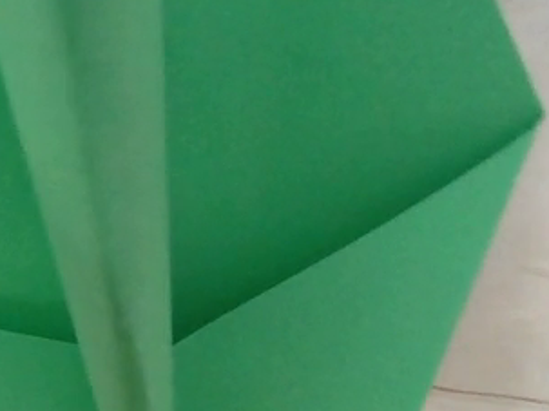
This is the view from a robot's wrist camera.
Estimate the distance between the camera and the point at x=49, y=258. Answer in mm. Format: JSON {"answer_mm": 76}
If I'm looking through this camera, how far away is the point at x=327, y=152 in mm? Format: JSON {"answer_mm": 79}
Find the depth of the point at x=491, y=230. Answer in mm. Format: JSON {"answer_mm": 87}
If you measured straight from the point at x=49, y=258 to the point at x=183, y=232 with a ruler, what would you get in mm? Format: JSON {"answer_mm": 15}
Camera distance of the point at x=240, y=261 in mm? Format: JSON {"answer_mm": 79}
